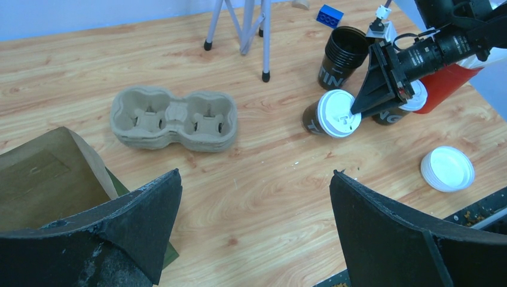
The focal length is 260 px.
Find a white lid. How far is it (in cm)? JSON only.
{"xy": [338, 122], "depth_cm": 47.0}
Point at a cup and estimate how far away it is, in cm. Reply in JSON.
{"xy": [388, 118], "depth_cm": 56.5}
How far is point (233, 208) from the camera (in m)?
0.470
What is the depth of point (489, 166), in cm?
58.8
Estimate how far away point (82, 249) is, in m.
0.063
